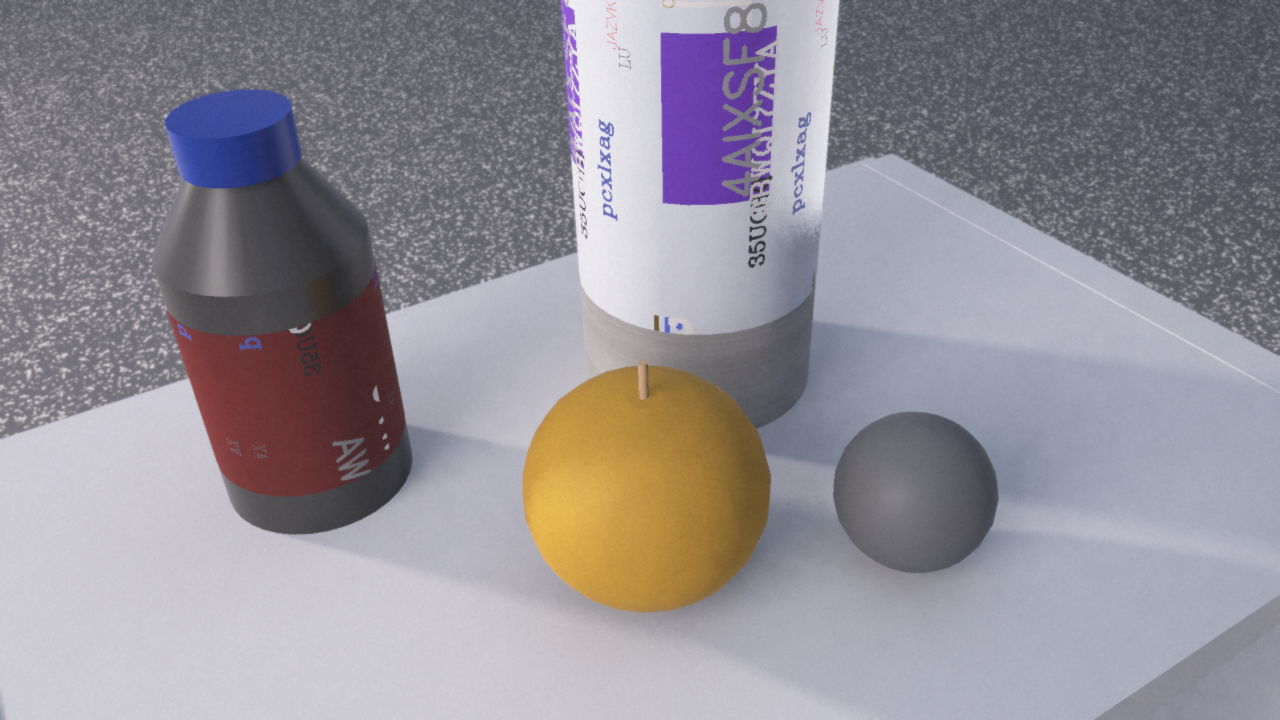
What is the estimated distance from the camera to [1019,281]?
417 millimetres

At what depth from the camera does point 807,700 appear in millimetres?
266

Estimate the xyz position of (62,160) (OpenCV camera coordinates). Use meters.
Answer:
(-1.040, -0.359, 1.976)

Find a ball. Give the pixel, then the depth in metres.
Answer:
(915,492), 0.273 metres

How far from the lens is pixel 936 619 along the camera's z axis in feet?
0.94

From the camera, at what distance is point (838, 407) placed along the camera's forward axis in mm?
358

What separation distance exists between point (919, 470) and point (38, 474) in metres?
0.27

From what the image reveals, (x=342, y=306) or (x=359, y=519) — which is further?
(x=359, y=519)

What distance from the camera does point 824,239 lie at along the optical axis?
0.45m

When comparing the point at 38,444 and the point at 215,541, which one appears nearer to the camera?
the point at 215,541

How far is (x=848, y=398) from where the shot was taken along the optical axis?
1.186ft

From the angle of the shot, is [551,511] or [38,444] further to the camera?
[38,444]

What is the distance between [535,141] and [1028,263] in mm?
1641

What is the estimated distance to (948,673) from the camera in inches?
10.69

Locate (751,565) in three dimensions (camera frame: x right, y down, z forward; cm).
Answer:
(3.1, 5.7, 30.2)

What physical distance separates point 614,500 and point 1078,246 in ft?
5.09

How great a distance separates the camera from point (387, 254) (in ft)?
5.50

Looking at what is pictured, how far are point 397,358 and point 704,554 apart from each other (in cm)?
16.8
